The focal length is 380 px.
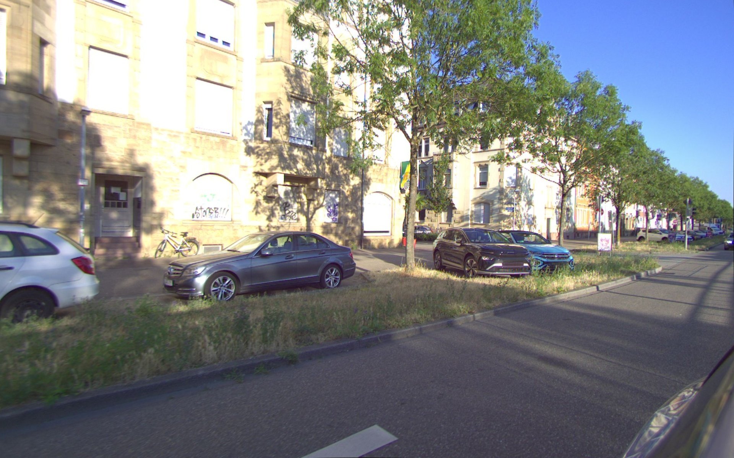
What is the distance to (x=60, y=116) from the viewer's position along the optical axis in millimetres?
12324

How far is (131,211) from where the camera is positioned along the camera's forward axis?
15.0 metres

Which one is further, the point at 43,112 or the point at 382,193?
the point at 382,193

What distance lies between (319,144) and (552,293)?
42.3 ft

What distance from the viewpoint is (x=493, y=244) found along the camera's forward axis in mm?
11553

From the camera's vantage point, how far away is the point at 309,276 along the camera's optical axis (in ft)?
29.0

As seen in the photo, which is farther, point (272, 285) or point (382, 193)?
point (382, 193)

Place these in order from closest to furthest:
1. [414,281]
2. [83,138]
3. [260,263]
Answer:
1. [260,263]
2. [414,281]
3. [83,138]

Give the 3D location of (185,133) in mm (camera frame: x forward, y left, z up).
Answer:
(15003, 6995, 3478)

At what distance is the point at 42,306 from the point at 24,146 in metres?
8.32

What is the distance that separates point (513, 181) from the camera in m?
36.5

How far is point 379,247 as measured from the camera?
2276 cm

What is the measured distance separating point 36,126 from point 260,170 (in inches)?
302

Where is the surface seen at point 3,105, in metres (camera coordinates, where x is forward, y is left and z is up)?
(10.63, 10.05, 3.23)

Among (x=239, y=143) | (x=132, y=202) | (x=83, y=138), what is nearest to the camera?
(x=83, y=138)

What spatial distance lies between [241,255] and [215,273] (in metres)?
0.63

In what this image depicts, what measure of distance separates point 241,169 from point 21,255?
11.6 metres

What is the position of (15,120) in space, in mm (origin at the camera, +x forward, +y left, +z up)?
(10834, 9892, 2866)

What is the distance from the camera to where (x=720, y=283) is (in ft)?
35.1

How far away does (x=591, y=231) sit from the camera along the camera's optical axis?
172ft

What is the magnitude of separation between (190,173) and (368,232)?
10.6 metres

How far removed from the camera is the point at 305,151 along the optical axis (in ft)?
58.2
